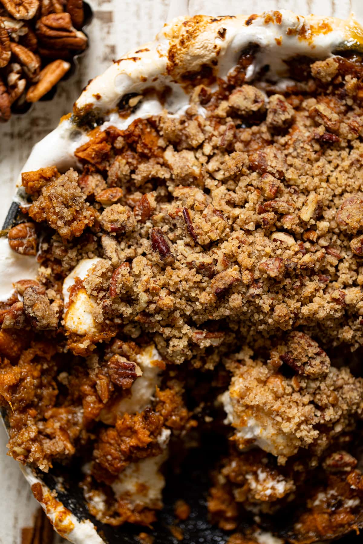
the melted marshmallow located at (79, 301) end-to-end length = 3.6 cm
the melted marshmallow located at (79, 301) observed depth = 41.5 cm
